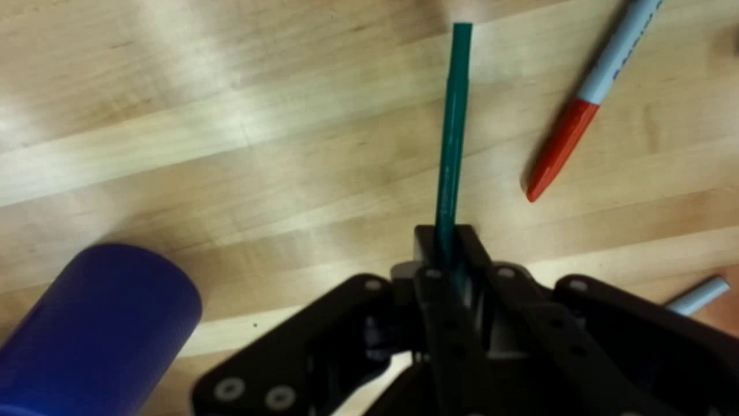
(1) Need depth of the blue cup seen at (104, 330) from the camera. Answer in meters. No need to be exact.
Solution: 0.20 meters
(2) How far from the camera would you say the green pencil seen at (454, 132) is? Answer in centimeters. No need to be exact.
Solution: 15 centimeters
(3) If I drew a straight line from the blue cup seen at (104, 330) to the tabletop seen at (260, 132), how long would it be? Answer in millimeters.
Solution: 118 millimeters
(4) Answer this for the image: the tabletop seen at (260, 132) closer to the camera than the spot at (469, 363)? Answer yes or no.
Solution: no
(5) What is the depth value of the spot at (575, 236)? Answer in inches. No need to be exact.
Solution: 9 inches
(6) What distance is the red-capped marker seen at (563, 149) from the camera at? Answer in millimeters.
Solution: 189 millimeters
